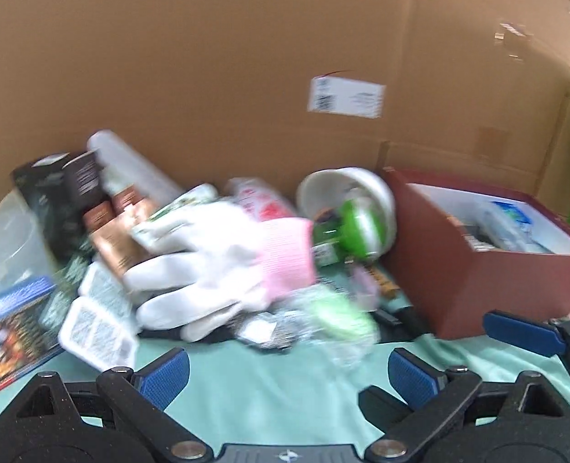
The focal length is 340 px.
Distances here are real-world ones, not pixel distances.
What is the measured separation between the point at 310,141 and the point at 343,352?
220 mm

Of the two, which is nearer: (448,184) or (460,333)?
(460,333)

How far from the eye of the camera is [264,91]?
321 millimetres

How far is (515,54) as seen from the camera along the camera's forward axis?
1.073ft

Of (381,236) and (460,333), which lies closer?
(460,333)

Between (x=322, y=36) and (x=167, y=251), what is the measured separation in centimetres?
25.0

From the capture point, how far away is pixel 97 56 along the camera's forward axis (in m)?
0.273

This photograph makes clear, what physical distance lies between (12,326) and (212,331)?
0.497 ft

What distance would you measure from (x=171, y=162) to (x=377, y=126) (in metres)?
0.226

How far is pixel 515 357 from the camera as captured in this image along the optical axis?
0.847ft

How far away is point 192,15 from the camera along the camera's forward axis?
0.269 m

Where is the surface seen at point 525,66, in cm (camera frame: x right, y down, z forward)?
(32.4, -23.8, 33.8)

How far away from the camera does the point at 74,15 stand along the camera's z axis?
0.247 meters

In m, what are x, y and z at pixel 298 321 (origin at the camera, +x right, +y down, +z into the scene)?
(0.011, 0.069, 0.255)

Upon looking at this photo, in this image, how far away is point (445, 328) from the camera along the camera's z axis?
0.266 m

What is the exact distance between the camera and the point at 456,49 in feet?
1.048

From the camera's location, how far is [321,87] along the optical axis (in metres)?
0.326

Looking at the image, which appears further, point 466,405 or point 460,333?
point 460,333

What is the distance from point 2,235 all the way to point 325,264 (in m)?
0.295

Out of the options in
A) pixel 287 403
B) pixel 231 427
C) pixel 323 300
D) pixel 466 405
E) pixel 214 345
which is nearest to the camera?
pixel 466 405

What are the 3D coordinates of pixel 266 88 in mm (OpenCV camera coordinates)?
(-19, -144, 319)

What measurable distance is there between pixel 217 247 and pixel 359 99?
0.729ft

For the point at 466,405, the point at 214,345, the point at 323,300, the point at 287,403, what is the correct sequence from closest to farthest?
the point at 466,405, the point at 287,403, the point at 214,345, the point at 323,300
